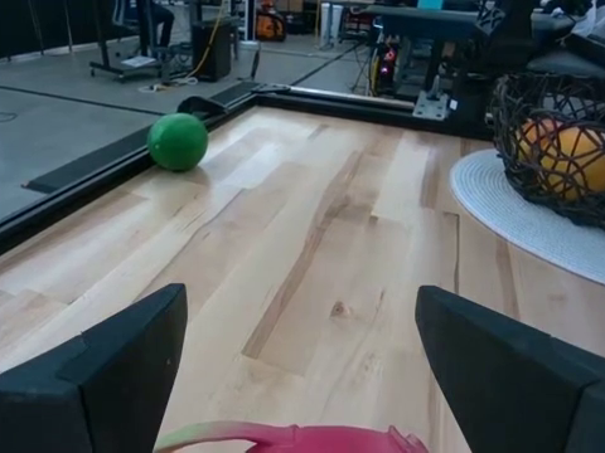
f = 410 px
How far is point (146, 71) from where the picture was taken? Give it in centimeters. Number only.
356.7

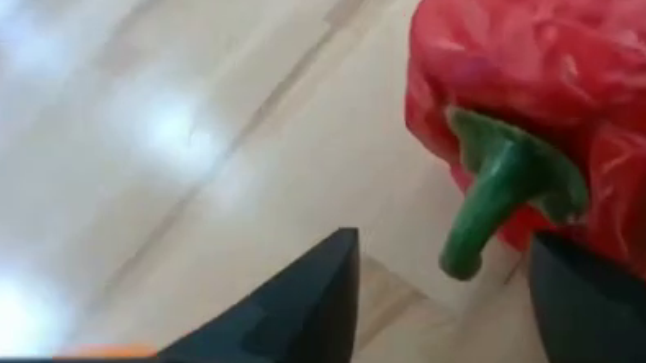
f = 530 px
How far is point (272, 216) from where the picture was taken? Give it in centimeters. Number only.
16.8

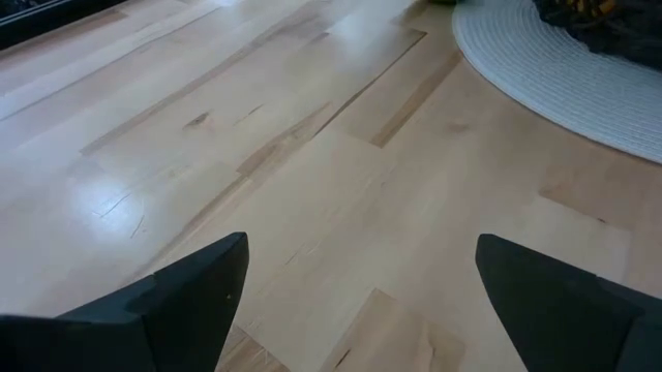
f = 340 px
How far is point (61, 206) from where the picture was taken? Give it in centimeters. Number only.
19.9

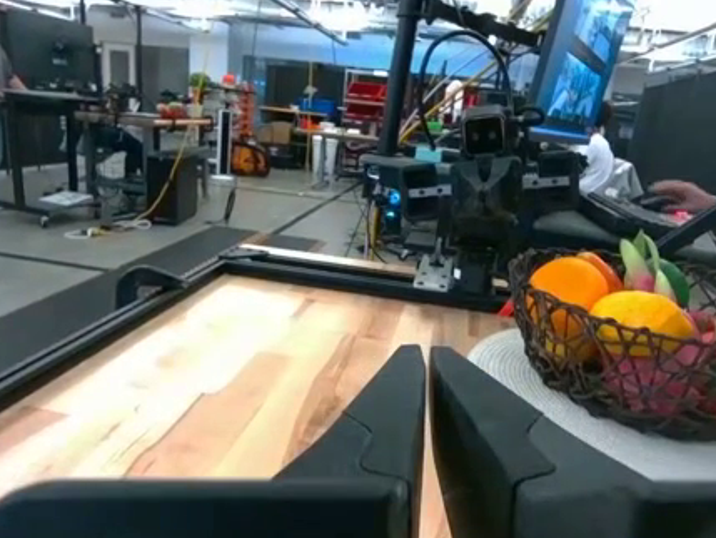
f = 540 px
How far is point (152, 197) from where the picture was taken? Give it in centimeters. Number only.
377.9

